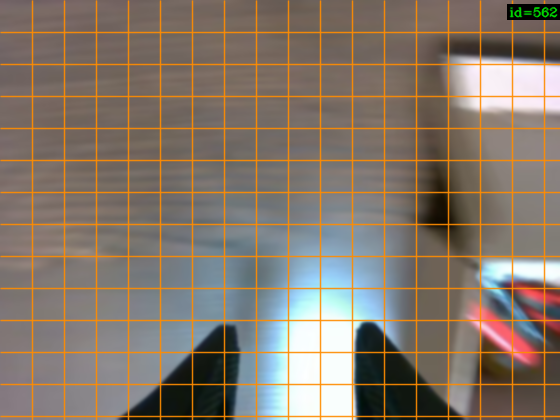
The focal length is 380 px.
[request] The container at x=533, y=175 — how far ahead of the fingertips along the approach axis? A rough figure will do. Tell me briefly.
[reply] About 182 mm.
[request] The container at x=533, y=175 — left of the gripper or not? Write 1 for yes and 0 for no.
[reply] 0
